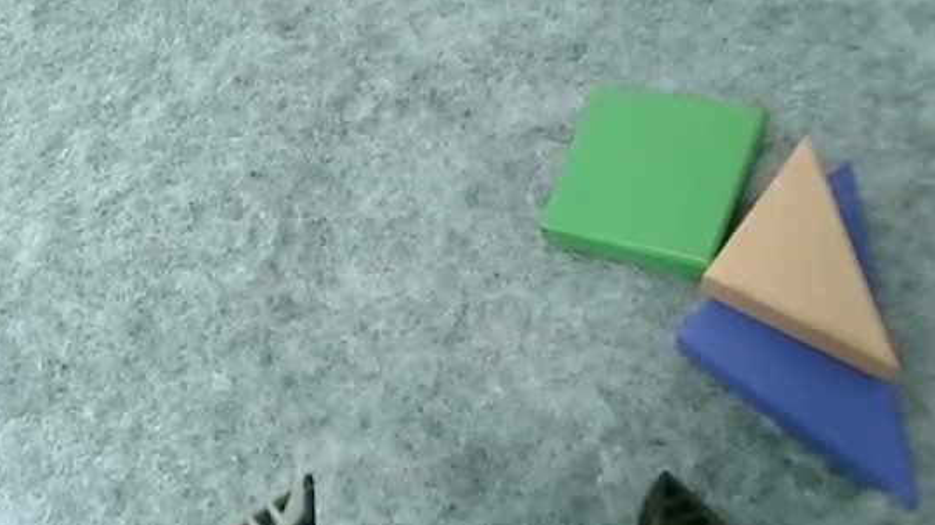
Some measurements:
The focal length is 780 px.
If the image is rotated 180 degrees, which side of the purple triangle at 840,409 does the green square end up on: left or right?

right

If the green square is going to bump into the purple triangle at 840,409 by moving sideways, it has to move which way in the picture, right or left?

right

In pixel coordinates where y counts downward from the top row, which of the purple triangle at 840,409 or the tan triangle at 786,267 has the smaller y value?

the tan triangle

